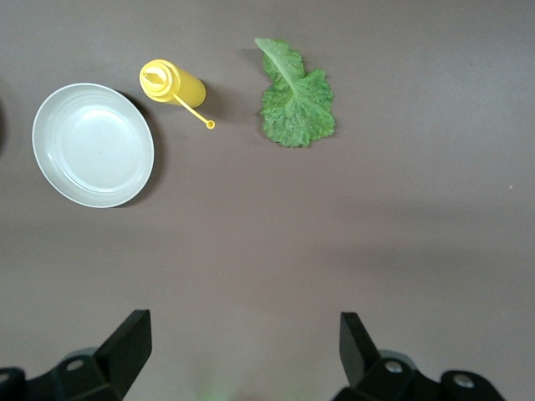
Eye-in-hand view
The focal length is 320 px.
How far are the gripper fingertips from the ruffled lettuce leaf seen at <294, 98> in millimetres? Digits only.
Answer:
388
